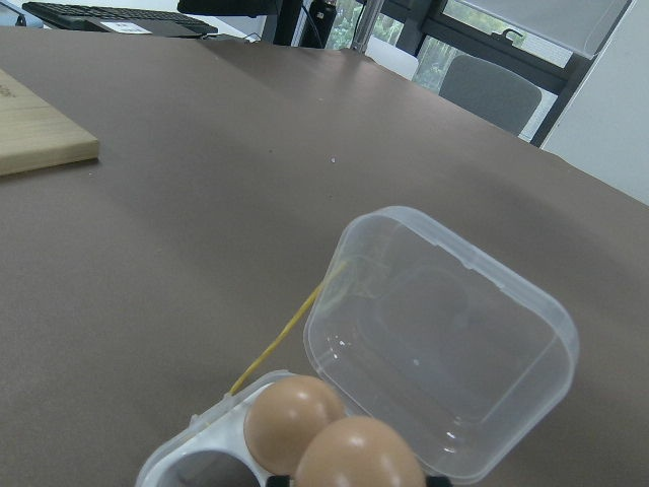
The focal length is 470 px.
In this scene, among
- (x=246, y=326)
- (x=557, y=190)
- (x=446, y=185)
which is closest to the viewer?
(x=246, y=326)

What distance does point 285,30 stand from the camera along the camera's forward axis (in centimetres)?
107.8

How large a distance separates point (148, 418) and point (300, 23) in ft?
3.614

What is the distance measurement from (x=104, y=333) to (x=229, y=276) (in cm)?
9.7

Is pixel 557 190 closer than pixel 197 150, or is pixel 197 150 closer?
pixel 197 150

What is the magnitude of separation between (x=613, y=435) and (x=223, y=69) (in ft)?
2.198

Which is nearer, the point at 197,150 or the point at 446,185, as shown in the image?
the point at 197,150

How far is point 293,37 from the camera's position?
108.9cm

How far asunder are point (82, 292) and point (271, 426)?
15.4 centimetres

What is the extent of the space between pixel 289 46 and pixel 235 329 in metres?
0.944

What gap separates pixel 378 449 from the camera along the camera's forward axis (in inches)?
5.78

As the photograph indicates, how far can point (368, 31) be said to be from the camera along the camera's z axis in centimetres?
124.0

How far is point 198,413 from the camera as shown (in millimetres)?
240

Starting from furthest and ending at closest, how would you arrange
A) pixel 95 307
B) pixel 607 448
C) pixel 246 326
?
1. pixel 607 448
2. pixel 246 326
3. pixel 95 307

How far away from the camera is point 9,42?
0.528 metres

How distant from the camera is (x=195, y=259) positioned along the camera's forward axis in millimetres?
337

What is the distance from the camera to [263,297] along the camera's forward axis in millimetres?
329

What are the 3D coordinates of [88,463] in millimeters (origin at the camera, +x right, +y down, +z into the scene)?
(-101, 93, 202)

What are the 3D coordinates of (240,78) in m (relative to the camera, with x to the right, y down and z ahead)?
(-0.129, -0.257, 0.723)

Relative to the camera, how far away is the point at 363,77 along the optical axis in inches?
41.08

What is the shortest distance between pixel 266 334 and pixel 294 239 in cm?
12.1

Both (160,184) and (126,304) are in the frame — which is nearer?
(126,304)

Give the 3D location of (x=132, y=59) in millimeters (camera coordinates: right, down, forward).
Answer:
(-254, -247, 622)
